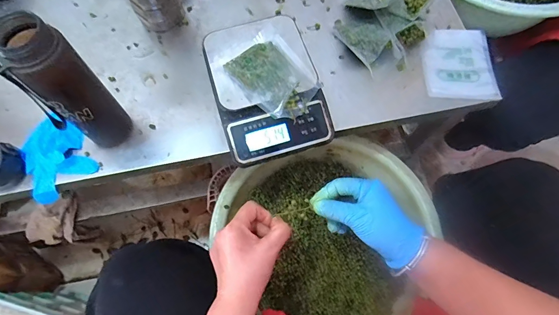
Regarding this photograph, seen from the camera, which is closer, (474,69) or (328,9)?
(474,69)

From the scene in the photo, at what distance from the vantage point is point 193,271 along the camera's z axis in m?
0.464

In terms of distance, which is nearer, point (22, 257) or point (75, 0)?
point (75, 0)

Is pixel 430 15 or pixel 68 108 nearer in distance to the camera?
pixel 68 108

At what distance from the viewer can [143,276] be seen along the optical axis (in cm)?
40.6

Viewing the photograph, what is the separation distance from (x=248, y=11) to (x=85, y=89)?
31.6 centimetres

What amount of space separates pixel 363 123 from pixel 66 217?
2.000 feet

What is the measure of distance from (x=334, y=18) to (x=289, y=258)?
42.3cm

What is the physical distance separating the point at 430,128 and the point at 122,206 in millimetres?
809

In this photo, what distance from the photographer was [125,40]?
1.837 ft

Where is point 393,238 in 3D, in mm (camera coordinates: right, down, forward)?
(118, 84, 337)

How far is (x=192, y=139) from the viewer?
488mm

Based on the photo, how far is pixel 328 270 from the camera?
553mm

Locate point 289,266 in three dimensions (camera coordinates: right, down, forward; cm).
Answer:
(1.7, 18.4, 54.8)

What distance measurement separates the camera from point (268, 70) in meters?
0.440

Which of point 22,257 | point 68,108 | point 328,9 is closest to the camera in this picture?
point 68,108

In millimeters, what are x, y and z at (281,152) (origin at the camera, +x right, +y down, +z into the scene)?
(3, -7, 470)

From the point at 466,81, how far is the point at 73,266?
3.277 ft

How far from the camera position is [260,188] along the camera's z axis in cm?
63.6

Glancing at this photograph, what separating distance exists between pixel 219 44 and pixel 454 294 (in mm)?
434

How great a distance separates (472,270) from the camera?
31.7 cm

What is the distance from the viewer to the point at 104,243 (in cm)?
80.1

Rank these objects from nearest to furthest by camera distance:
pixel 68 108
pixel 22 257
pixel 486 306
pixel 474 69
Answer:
pixel 486 306
pixel 68 108
pixel 474 69
pixel 22 257
